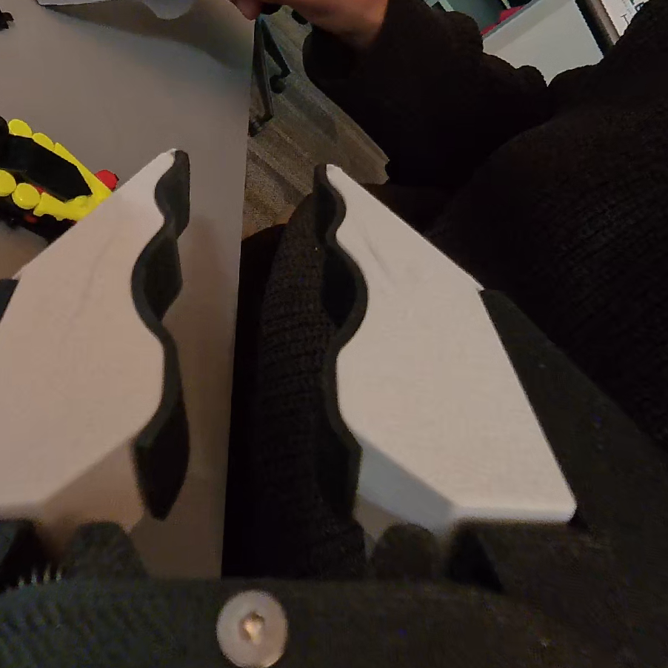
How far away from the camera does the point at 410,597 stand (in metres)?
0.059

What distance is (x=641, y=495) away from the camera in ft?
0.242

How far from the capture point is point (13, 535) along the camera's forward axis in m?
0.062

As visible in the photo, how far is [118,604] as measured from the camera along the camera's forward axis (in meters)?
0.055

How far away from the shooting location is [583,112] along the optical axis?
0.883 ft

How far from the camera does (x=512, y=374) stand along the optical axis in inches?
3.35

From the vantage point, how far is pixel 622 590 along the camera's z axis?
2.61 inches
